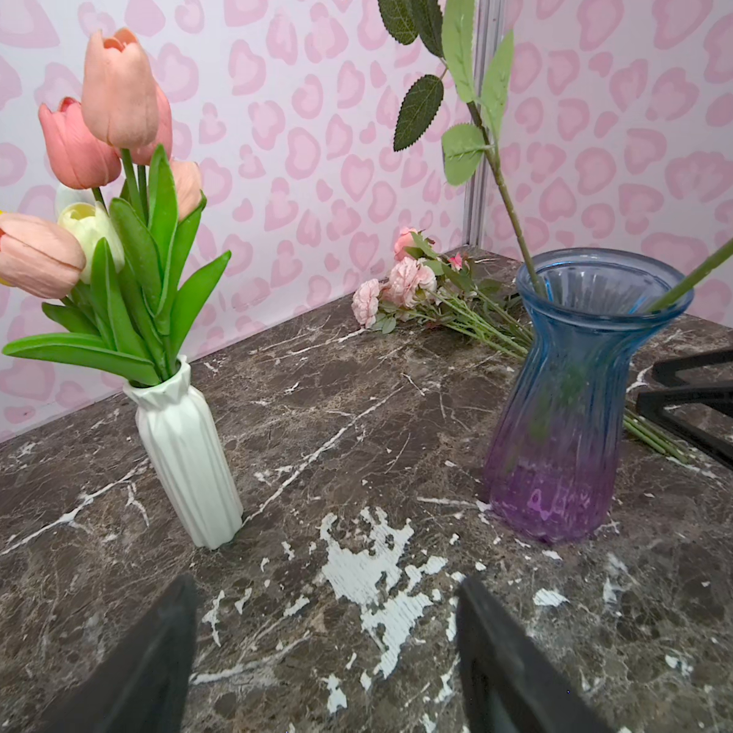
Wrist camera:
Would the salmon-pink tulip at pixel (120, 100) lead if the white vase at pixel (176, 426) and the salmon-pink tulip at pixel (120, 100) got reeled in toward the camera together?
Yes.

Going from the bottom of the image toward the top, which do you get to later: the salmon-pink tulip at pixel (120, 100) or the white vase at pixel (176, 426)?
The salmon-pink tulip.

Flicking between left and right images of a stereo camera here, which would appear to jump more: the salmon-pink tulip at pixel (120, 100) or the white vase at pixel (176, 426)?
The salmon-pink tulip.

